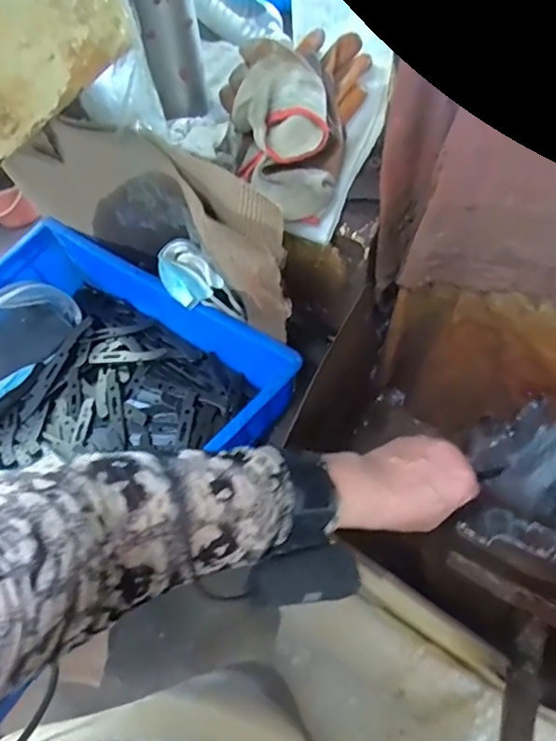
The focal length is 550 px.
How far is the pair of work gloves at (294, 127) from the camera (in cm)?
53.8
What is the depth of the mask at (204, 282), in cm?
65.4
